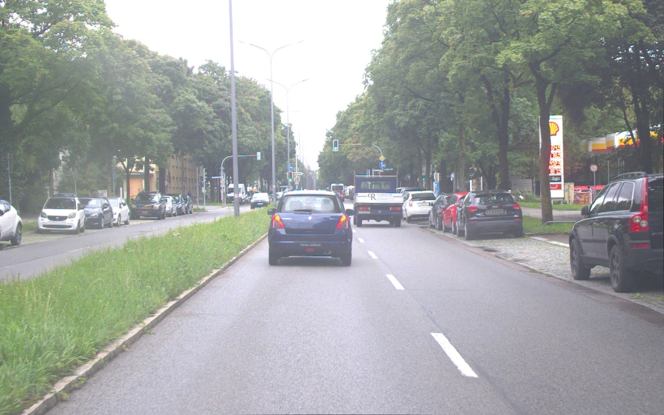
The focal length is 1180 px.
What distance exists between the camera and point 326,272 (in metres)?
21.8

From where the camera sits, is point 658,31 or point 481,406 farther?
point 658,31

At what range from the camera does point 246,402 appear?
8.51 m

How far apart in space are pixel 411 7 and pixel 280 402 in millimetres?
37693

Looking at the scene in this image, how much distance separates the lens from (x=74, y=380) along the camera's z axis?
8745 mm

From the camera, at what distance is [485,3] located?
118 feet

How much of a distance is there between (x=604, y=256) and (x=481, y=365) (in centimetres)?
903

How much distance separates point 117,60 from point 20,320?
43.3m

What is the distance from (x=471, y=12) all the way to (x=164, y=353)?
27.5 meters

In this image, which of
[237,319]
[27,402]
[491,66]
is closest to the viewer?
[27,402]

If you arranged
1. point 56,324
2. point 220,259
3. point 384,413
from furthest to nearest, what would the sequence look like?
1. point 220,259
2. point 56,324
3. point 384,413

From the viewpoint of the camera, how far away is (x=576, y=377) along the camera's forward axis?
9.89m

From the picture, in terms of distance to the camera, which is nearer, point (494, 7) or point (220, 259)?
point (220, 259)

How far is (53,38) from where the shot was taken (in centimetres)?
4963

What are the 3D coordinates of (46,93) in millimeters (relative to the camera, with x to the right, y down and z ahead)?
(-11758, -4536, 49233)

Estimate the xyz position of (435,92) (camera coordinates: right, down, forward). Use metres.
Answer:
(5.39, -5.59, 60.46)

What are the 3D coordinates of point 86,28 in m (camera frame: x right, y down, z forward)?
(-9.55, -6.84, 46.57)

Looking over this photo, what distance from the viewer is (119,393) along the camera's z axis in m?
8.76

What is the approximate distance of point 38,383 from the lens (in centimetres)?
800

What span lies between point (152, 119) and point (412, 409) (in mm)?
65767

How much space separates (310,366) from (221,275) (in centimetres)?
976

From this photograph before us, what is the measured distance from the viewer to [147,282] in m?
14.2

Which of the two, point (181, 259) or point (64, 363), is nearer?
point (64, 363)
